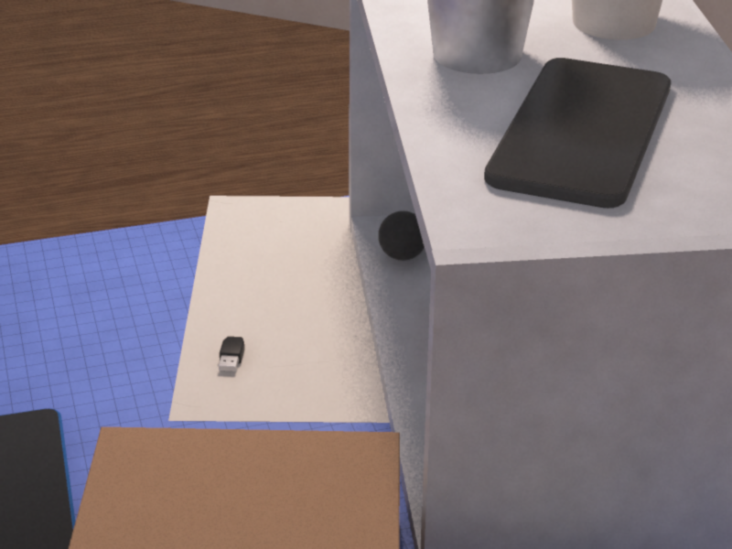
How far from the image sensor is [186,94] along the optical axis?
3.278 m

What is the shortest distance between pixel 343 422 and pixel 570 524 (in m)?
0.199

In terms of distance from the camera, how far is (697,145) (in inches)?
32.31

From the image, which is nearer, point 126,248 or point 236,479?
point 236,479

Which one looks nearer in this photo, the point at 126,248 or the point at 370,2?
the point at 370,2

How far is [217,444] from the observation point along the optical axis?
848mm

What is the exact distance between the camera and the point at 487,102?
2.835 feet

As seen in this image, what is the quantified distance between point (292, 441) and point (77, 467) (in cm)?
16.3

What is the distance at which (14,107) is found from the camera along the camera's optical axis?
3220 mm

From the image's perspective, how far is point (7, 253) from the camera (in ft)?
3.728

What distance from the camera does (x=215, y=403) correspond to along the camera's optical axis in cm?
98.3

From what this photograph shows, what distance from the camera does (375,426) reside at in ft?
3.163

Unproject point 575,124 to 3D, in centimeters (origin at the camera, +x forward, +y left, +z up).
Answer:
(82.3, -11.8, 8.4)

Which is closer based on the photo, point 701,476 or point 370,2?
point 701,476

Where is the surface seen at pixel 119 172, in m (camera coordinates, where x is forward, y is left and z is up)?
(2.982, 0.503, 0.208)

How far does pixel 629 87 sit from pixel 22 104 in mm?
2552

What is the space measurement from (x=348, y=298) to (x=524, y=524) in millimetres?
313
